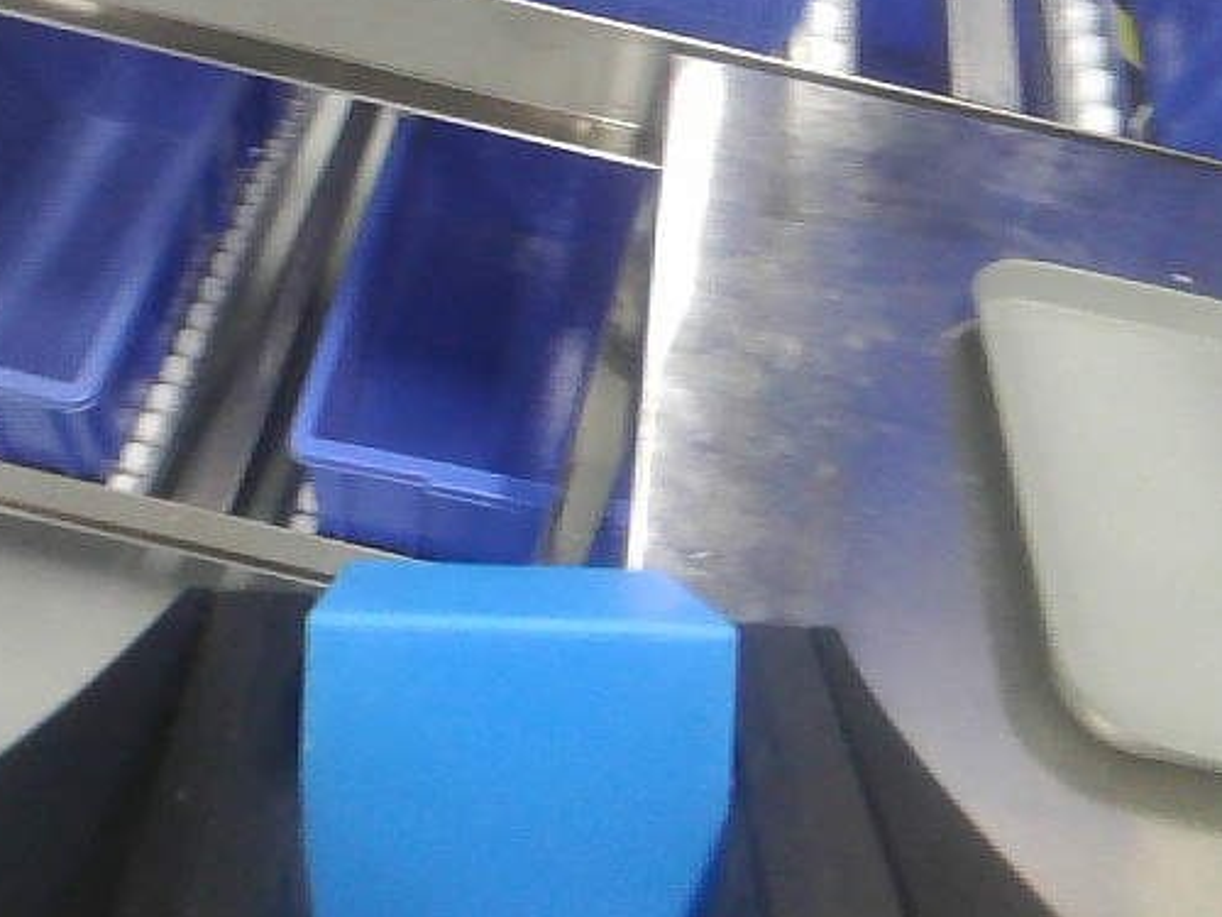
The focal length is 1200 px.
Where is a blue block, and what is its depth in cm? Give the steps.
Pixel: (519, 729)
Edge pixels: (306, 804), (724, 815)
Size in the image = √((724 − 306)² + (815 − 804)²) = 418 px
Real size ≈ 3.3 cm
Depth = focal length × real size ÷ size in the image = 1200 × 3.3 ÷ 418 = 9.5 cm
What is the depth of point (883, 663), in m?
0.399
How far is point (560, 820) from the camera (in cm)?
9.7
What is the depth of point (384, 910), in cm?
9.9
